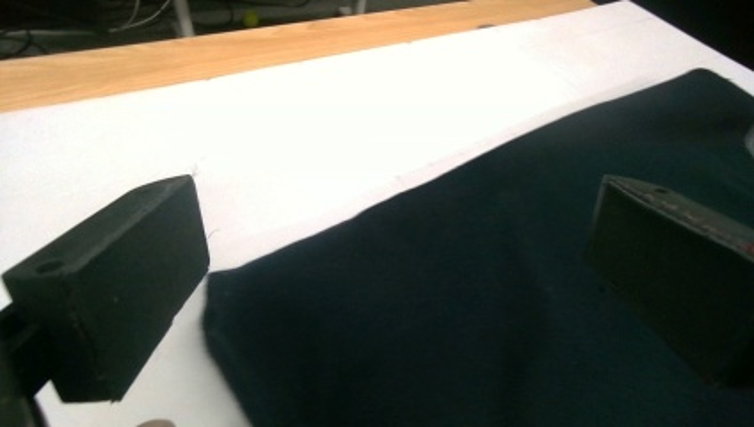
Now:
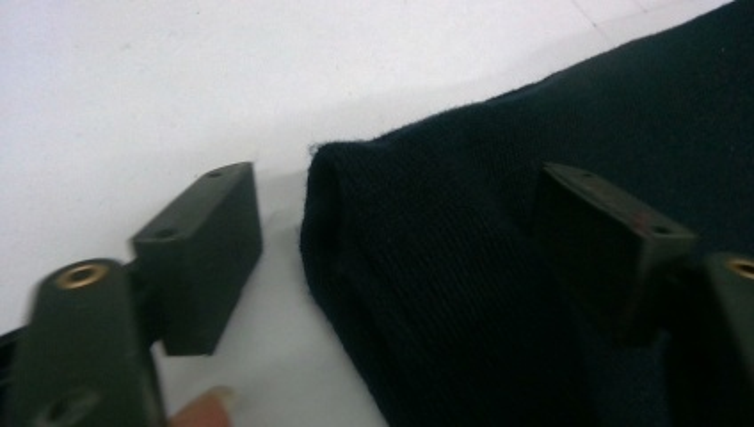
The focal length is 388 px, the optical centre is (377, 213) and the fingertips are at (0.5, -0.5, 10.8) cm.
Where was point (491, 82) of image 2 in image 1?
[325, 219]
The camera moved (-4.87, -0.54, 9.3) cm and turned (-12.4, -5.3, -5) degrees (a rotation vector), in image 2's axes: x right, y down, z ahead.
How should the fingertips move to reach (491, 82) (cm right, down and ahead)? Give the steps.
Match in image 1: (325, 219)
Lens distortion: small
With the camera's turn undone = (325, 219) rotated by (12.4, 5.3, 5) degrees = (364, 131)
Disparity in x = 364 − 491 = -127 px
Pixels from centre = 364 − 377 = -13 px
Depth = (focal length × move right − pixels from centre × move ahead) / disparity = (388 × (-4.87) − (-13) × 9.3) / (-127) = (-1889.56 − (-120.9)) / (-127) = -1768.66 / (-127) = 13.9 cm
Right of the camera = (x − centre x) × depth / focal length = (491 − 377) × 13.9 / 388 = 4.1 cm
Down from the camera = (y − centre y) × depth / focal length = (82 − 213) × 13.9 / 388 = -4.7 cm
Offset = (right, down, depth) − fingertips = (4.1, -4.7, 13.9) − (0.5, -0.5, 10.8) = (3.6, -4.2, 3.1) cm
Would the fingertips close on that exact spot? no
